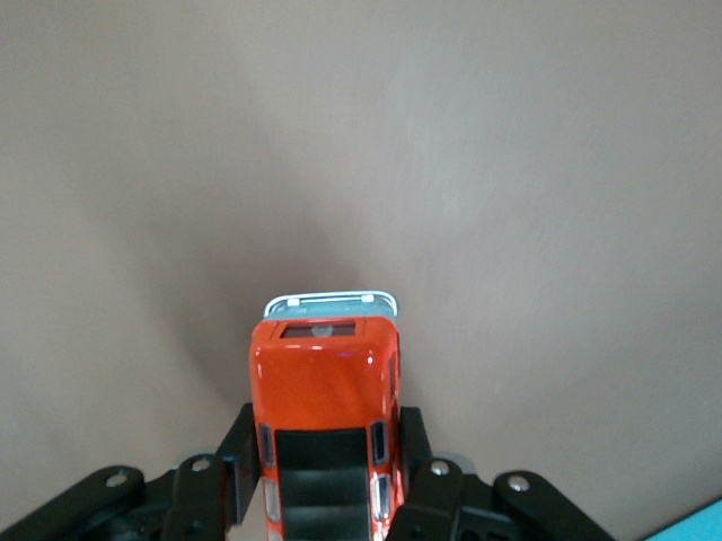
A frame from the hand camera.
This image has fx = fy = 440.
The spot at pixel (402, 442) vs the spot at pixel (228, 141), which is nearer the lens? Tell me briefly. It looks like the spot at pixel (402, 442) is nearer.
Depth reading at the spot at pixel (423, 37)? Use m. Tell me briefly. The camera is 0.197 m from the spot at pixel (423, 37).
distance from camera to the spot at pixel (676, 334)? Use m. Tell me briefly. 0.214 m or so.
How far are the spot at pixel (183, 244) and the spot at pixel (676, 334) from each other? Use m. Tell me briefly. It's about 0.245 m.
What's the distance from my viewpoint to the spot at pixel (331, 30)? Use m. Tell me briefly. 0.197 m from the camera.
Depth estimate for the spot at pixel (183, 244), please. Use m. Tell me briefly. Somewhere near 0.207 m.
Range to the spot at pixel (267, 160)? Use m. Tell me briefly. 0.203 m, roughly.
